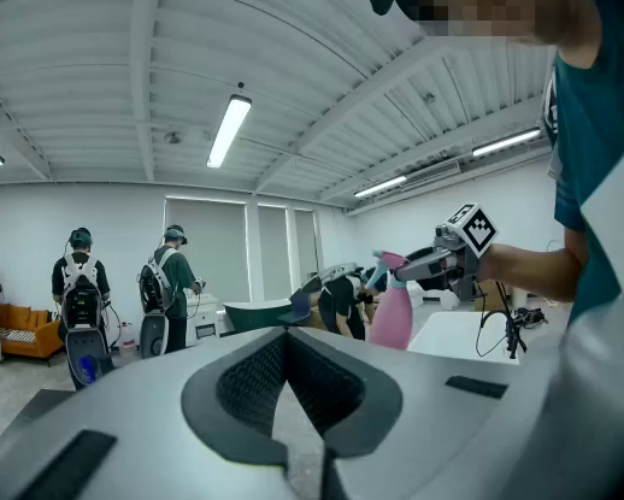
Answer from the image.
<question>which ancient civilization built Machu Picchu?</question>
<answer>the Inca</answer>
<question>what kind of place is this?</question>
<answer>It's a large indoor room with white walls, a white beamed ceiling and strip lights.</answer>
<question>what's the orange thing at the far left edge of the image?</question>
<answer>an orange sofa</answer>
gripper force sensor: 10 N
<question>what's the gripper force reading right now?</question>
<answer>The gripper force sensor reads 10 N.</answer>
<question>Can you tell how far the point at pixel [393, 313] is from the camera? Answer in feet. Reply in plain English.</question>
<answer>In this image, the depth of the point at pixel [393, 313] is roughly 1.0 ft.</answer>
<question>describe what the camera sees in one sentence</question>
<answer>A fisheye view of a white room where several people wear backpack-style rigs, with one arm on the right working a gripper device next to a pink spray bottle.</answer>
